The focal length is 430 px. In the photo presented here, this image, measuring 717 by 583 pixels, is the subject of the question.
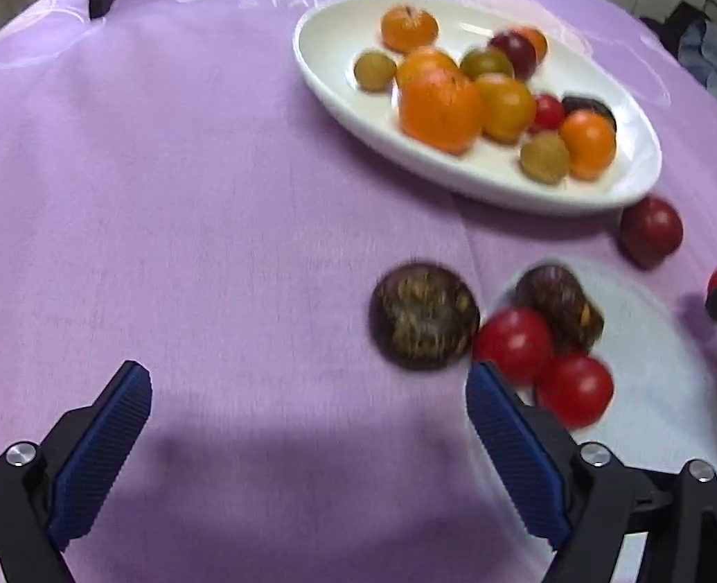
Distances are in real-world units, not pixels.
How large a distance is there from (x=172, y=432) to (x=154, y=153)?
0.147 meters

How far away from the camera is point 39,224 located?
16.3cm

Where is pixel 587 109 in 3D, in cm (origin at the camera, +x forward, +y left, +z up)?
(22.0, -14.6, 10.7)

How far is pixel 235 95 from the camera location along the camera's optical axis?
0.233m

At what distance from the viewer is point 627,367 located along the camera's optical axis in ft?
0.558

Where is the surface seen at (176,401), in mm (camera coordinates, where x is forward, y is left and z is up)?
(137, 63, -40)

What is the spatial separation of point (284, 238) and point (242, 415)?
7.9 cm

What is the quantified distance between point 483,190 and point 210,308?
0.410 ft

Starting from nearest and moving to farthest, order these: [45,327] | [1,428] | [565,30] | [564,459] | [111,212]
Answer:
[564,459], [1,428], [45,327], [111,212], [565,30]

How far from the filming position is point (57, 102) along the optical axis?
211 mm

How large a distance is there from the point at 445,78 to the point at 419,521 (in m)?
0.195

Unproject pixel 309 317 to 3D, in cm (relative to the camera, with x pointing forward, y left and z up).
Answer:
(16.3, 1.9, -1.0)

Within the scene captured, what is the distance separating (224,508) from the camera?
0.121m

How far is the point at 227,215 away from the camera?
0.601ft

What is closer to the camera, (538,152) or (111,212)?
(111,212)

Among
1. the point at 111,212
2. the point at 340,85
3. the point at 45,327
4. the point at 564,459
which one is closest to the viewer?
the point at 564,459

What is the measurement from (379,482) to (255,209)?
0.127 m

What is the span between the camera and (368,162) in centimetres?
21.4

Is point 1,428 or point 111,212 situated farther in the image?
point 111,212

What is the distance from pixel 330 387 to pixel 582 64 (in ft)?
1.079

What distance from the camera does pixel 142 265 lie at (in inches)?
6.41

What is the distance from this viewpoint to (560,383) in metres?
0.141

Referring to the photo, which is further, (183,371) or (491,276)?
(491,276)
